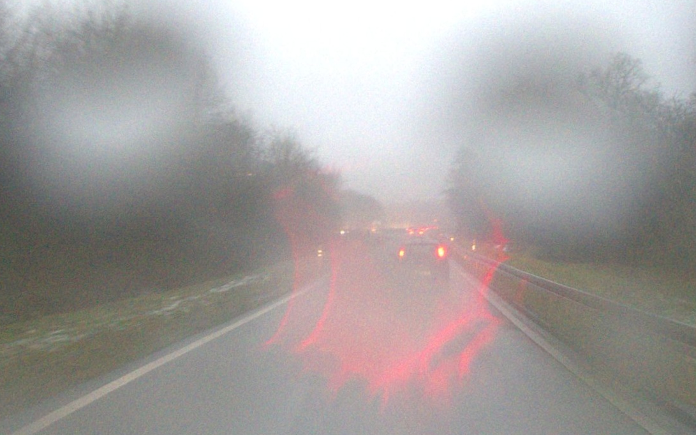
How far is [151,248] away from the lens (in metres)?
37.8

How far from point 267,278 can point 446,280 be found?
8357 millimetres

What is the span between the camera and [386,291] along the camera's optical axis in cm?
2947

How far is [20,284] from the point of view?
2512 centimetres

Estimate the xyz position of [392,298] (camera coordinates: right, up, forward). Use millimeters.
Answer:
(1268, -2220, 29584)

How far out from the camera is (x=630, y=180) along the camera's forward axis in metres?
55.6

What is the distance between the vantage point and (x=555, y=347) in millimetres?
15678

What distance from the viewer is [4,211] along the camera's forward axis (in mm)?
26200

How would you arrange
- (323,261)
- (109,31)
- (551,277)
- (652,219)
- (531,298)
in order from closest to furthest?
(531,298)
(551,277)
(109,31)
(323,261)
(652,219)

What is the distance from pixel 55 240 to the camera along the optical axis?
30.0 metres

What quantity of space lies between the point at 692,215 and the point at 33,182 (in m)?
31.8

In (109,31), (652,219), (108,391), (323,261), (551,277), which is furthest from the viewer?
(652,219)

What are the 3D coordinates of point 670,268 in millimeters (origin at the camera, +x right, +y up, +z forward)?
(14565, -2221, 47282)

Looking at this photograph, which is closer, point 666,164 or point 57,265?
point 57,265

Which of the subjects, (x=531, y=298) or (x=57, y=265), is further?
(x=57, y=265)

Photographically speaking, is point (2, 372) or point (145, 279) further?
point (145, 279)

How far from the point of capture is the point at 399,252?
29.9 metres

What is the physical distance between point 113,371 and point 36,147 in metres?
19.5

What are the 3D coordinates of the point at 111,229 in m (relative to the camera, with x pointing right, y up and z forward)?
(-7.72, -0.40, 33.21)

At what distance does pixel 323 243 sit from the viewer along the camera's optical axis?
45.6 meters

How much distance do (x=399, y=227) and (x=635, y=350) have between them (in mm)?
16797

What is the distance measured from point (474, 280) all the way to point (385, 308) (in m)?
2.64

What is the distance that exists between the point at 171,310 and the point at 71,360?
992 centimetres
